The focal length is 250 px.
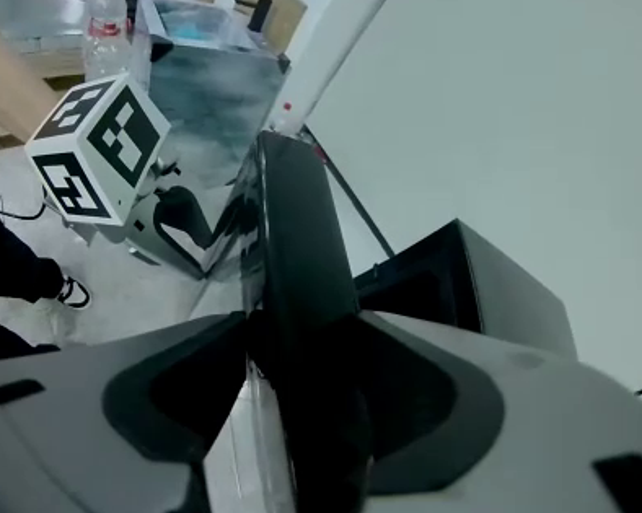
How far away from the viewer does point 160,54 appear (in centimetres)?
47.0

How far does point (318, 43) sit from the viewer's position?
28.37 inches

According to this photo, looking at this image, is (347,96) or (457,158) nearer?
(457,158)

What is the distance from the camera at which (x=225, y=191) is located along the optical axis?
1.324 m

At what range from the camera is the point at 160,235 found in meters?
0.198

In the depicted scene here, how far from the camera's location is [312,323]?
0.097 metres

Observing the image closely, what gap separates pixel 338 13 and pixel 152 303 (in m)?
1.402

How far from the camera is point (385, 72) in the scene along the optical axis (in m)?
0.764

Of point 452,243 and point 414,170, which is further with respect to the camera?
point 414,170

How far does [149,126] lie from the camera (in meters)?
0.136

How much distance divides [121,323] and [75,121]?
1077 mm

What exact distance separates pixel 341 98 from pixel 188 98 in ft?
2.130

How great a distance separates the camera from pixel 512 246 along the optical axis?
726 mm

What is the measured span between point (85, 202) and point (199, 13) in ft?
3.944

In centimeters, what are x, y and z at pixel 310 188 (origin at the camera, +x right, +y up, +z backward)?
(-0.5, 3.1, -10.9)

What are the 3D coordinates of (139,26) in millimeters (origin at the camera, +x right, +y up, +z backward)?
(-704, 845, -529)

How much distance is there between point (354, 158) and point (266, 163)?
3.330ft

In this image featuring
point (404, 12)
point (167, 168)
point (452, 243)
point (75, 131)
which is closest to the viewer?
point (75, 131)

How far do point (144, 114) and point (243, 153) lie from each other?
114.8 centimetres

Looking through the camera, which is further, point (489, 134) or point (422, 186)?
point (422, 186)

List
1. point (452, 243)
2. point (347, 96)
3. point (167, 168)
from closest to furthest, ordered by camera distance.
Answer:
point (167, 168) < point (452, 243) < point (347, 96)

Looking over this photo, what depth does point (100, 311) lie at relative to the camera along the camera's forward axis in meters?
0.809

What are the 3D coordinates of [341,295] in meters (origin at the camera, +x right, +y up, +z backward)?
(0.008, -0.016, -0.105)
